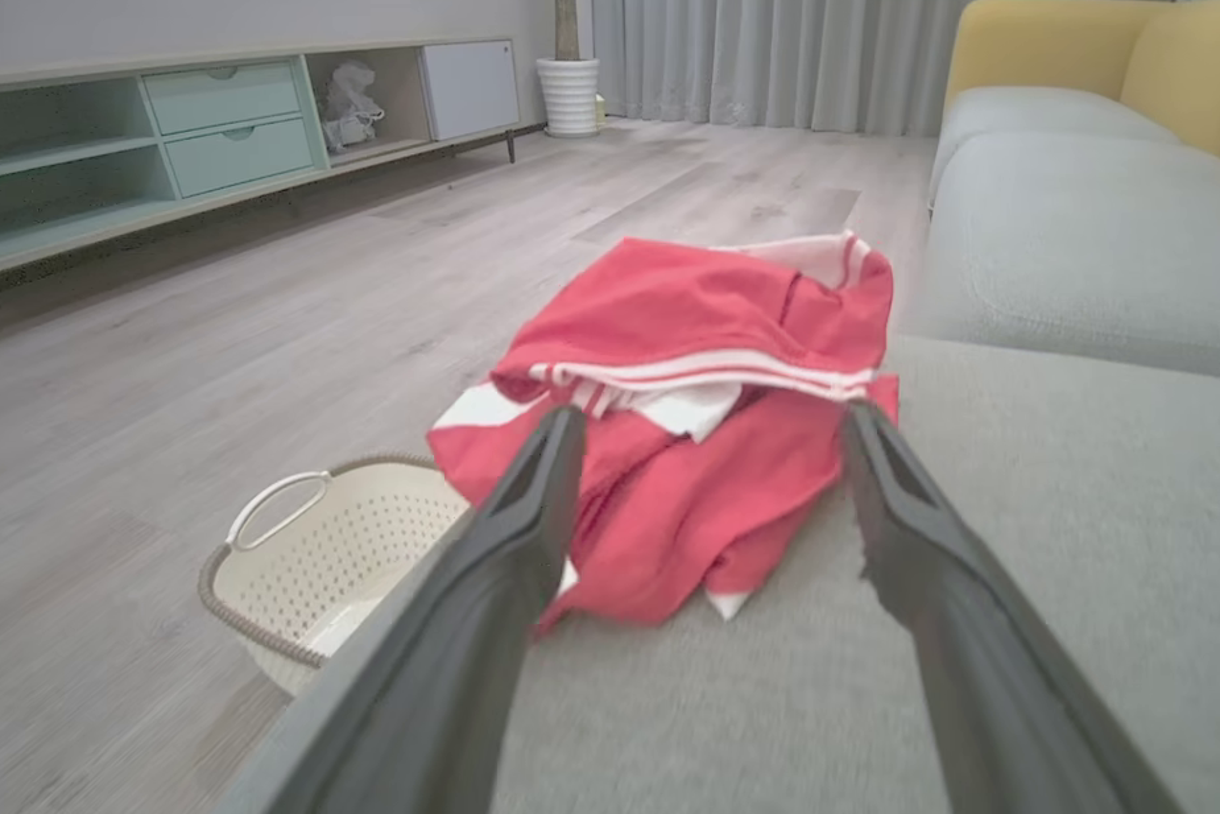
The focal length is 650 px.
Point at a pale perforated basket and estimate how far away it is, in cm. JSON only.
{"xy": [294, 581], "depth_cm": 66.4}
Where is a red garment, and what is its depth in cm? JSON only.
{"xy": [704, 343], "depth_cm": 29.4}
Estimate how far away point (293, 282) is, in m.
1.566
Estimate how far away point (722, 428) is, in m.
0.287
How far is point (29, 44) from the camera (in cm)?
145.4
